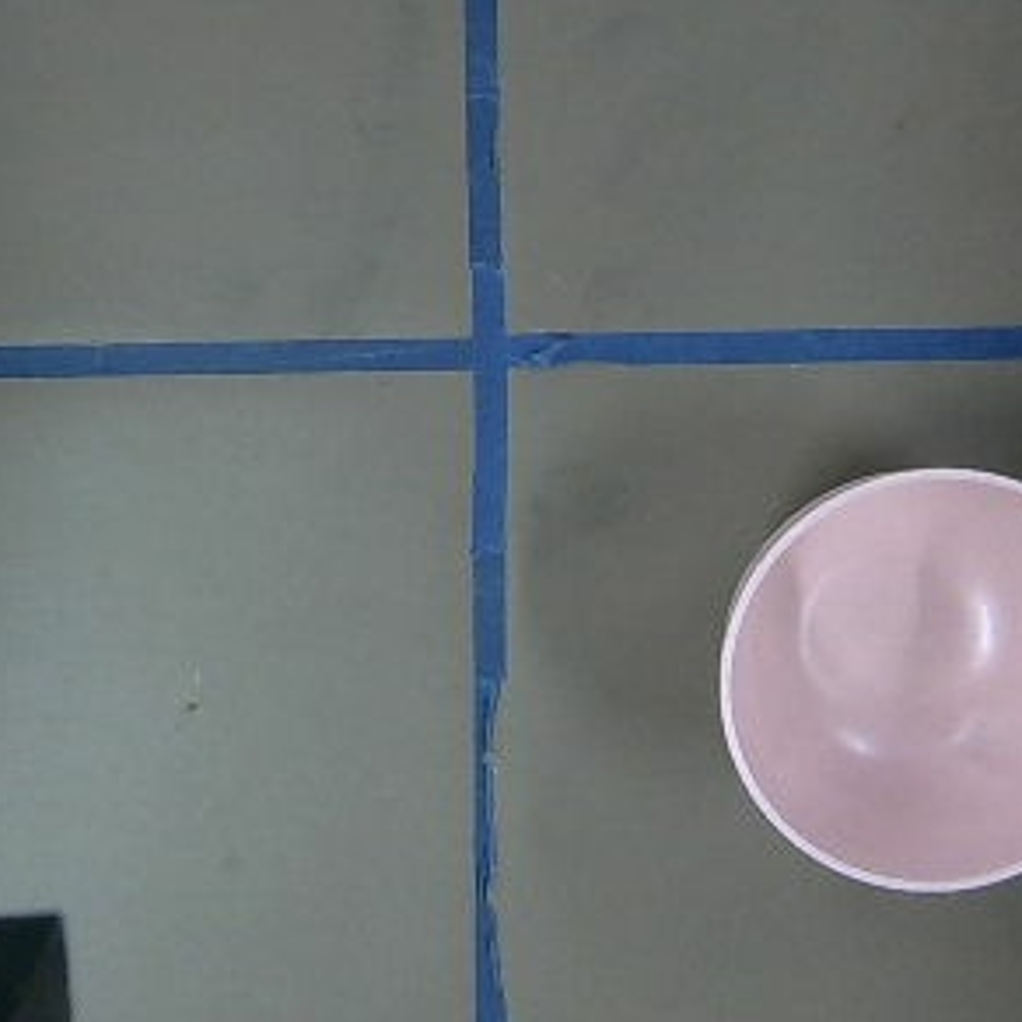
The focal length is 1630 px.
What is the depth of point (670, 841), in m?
0.506
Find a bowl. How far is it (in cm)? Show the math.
Pixel: (936, 642)
Opposite edges: (938, 470), (938, 890)
Size in the image = 890 − 470 = 420 px
Real size ≈ 11.9 cm
Distance = focal length × real size ÷ size in the image = 1630 × 11.9 ÷ 420 = 46.2 cm
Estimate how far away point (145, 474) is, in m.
0.492
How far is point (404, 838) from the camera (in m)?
0.505
